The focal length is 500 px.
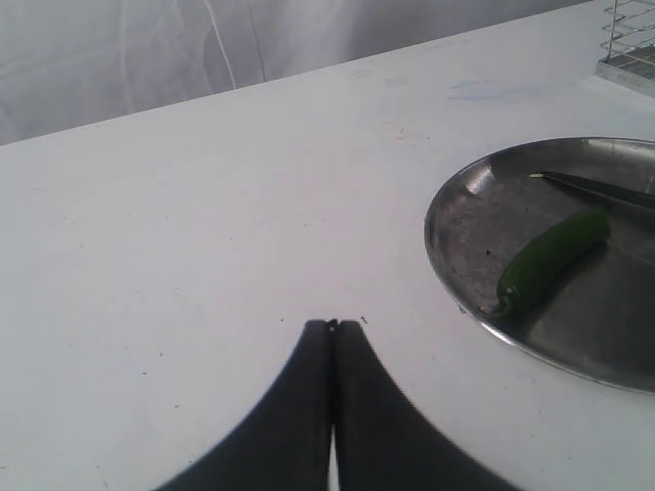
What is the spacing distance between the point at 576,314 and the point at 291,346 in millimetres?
173

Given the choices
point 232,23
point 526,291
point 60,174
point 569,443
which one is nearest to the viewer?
point 569,443

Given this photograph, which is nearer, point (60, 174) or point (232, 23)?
point (60, 174)

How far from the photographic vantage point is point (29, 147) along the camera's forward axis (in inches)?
25.91

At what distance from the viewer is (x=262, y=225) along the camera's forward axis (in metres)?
0.43

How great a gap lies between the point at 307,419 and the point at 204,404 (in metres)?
0.23

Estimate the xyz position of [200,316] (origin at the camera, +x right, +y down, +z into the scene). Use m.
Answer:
(-0.087, 0.065, 0.348)

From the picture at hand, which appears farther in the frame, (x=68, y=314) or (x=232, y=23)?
(x=232, y=23)

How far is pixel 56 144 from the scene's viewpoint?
0.66m

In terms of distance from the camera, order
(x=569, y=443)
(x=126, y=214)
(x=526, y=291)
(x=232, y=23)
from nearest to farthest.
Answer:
(x=569, y=443), (x=526, y=291), (x=126, y=214), (x=232, y=23)

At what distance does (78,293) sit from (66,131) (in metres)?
0.39

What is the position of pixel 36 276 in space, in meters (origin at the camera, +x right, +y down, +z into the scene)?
(-0.236, 0.044, 0.416)

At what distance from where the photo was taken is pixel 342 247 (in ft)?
1.28

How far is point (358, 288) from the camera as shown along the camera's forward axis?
347 millimetres

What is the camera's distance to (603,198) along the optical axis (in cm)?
38.0

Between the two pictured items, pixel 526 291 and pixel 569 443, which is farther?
pixel 526 291

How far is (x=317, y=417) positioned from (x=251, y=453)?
1.3 centimetres

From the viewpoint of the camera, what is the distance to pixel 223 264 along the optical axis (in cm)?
39.4

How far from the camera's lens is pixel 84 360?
32.9 cm

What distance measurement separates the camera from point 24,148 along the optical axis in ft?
2.17

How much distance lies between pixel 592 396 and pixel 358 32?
65.5 centimetres

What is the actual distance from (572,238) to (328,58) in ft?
1.85

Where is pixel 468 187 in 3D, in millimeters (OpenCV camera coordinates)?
(115, -28, 407)
